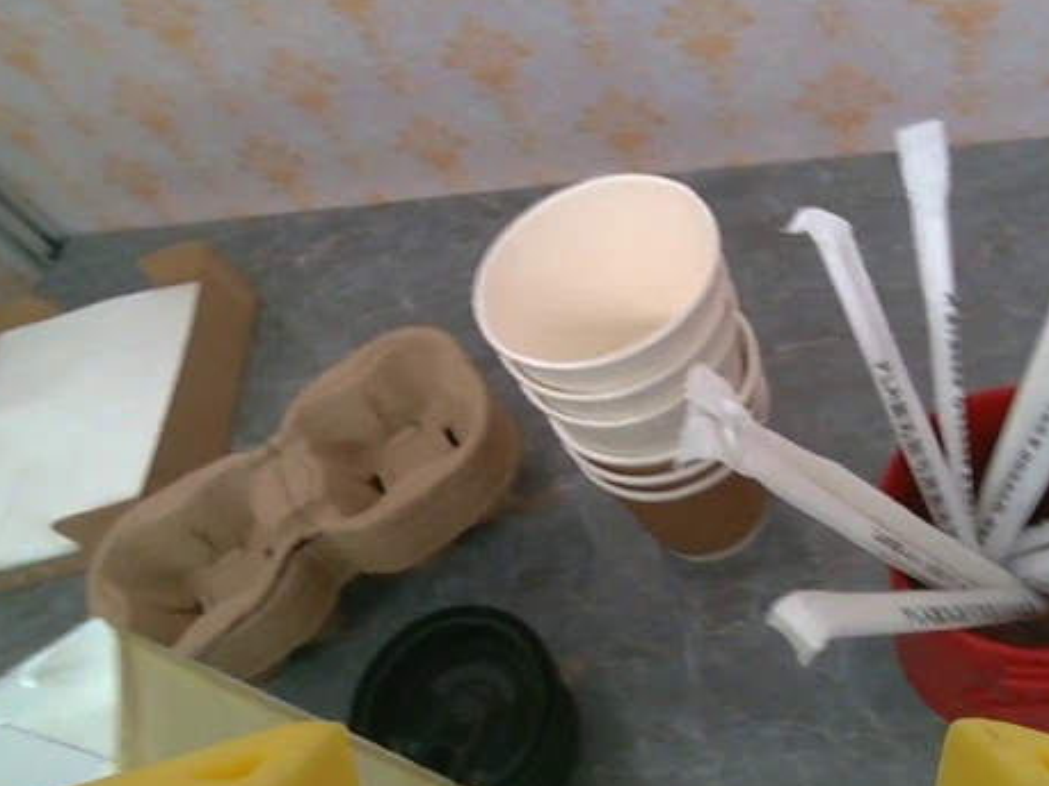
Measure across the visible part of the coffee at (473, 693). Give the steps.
Physical size ≈ 9.7 cm
Endpoints: (379, 648), (579, 745)
Size in pixels = √((579 - 379)² + (745 - 648)²) = 222 px
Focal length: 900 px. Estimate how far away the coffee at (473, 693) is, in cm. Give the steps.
Depth = focal length · physical size / size in pixels = 900 · 9.7 / 222 = 39.3 cm
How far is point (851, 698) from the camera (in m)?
0.385
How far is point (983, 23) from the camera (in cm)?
48.2
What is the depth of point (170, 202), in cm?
74.3
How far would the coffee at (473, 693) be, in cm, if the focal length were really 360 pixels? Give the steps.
Depth = focal length · physical size / size in pixels = 360 · 9.7 / 222 = 15.7 cm
